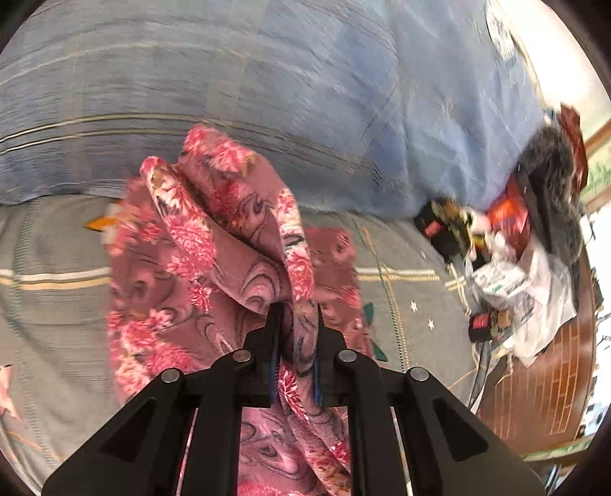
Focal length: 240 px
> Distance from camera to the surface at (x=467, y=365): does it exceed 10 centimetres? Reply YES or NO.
YES
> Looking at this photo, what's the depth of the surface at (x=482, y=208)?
47.7 centimetres
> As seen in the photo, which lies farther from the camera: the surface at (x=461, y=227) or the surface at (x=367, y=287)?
The surface at (x=461, y=227)
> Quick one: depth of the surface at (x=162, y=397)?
5.3 centimetres
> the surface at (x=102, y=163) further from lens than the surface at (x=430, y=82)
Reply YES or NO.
NO
